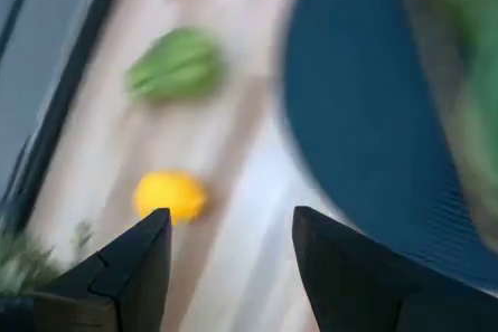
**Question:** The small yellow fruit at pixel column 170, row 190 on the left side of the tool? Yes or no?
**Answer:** Yes.

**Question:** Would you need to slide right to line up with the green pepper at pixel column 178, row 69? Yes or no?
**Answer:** No.

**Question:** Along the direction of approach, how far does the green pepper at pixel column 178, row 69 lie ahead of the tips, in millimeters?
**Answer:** Estimated 242 mm.

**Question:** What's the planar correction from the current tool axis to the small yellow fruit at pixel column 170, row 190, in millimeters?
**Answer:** Shift 36 mm left and 81 mm down.

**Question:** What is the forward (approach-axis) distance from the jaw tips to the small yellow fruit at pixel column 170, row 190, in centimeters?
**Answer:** That'd be 20.2 cm.

